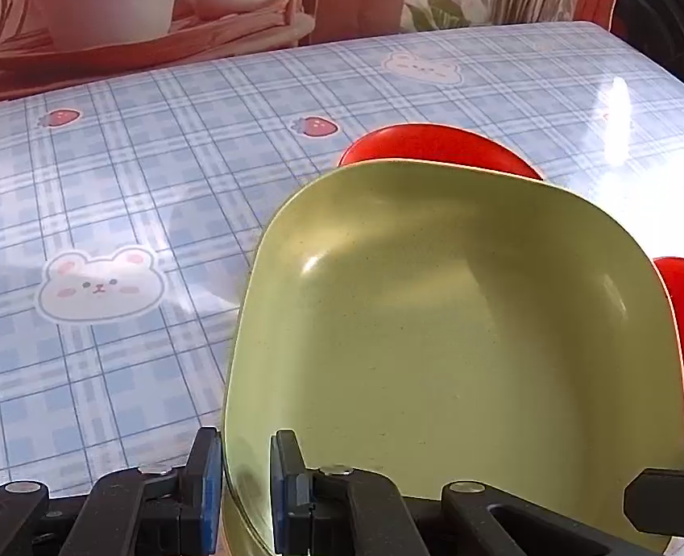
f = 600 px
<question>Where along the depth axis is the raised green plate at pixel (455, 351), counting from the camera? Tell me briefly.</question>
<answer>Somewhere near 20.5cm.</answer>
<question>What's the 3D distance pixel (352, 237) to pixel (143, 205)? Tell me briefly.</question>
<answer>It's about 16.2cm.</answer>
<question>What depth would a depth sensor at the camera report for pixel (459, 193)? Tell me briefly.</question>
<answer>21.4cm or so.</answer>
